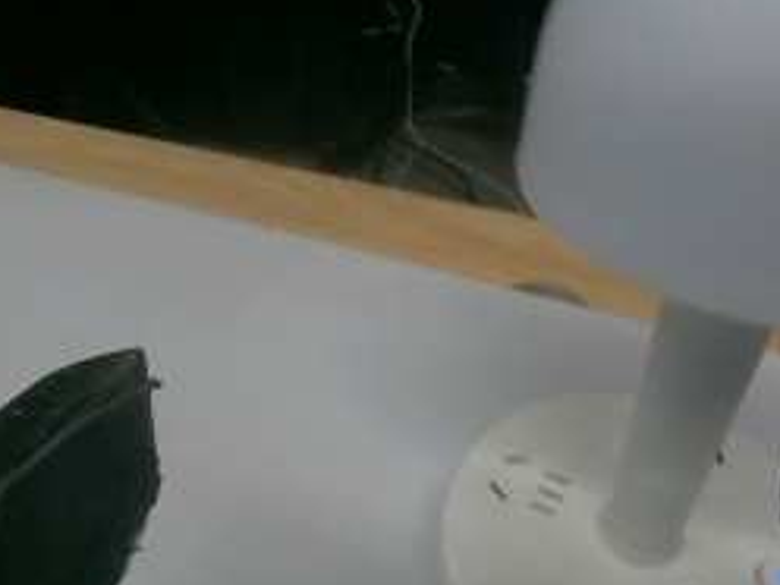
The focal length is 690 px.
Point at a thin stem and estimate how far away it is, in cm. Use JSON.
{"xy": [684, 423], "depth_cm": 15.4}
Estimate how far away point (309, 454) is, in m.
0.26
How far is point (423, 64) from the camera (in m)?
1.84
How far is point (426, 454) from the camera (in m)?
0.26
